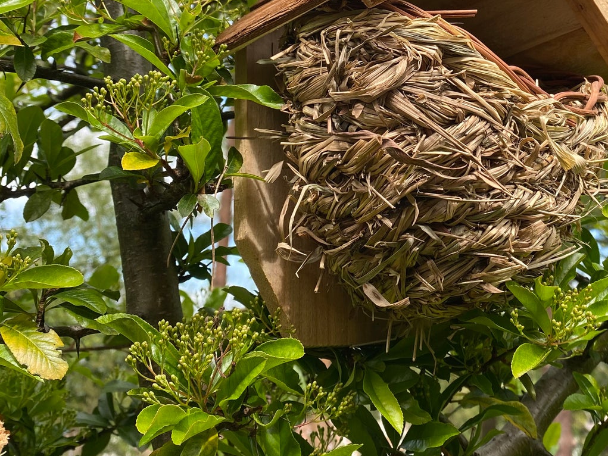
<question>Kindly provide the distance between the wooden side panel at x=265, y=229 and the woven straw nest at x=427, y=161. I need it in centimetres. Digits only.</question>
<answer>8.8</answer>
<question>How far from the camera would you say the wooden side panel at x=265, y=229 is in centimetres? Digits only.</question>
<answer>49.7</answer>
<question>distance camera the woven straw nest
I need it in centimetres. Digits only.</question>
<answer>45.0</answer>
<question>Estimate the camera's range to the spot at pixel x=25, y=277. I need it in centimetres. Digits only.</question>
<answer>45.8</answer>
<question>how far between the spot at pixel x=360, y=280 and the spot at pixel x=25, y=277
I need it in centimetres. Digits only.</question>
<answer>12.7</answer>
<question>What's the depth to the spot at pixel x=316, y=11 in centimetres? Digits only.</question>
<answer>49.3</answer>
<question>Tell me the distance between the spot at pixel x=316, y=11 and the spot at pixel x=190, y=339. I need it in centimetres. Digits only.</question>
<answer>13.8</answer>
